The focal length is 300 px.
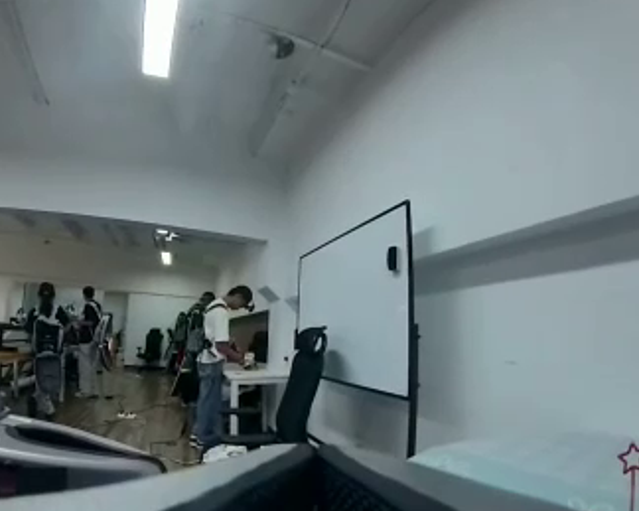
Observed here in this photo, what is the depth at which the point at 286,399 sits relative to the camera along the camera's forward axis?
5.222ft

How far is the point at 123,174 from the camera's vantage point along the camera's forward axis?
2.721 m

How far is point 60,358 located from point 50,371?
22.6 centimetres

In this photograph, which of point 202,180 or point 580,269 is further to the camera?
point 202,180

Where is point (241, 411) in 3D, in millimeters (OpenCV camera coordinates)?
(-474, 930, 1605)

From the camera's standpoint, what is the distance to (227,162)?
10.757 ft

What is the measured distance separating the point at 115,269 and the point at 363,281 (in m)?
4.563

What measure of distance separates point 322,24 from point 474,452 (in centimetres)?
254.6

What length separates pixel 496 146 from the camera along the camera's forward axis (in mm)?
1142

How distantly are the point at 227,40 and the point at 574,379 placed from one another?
9.624 ft

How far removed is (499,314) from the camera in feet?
3.806

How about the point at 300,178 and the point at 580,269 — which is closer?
the point at 580,269

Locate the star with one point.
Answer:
(632, 460)

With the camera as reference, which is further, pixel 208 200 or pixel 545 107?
pixel 208 200

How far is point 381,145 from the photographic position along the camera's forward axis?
190.9 cm

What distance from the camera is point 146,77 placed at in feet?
7.699

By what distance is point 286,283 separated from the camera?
124.06 inches

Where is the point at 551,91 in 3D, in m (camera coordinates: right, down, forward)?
(0.876, -0.655, 0.923)
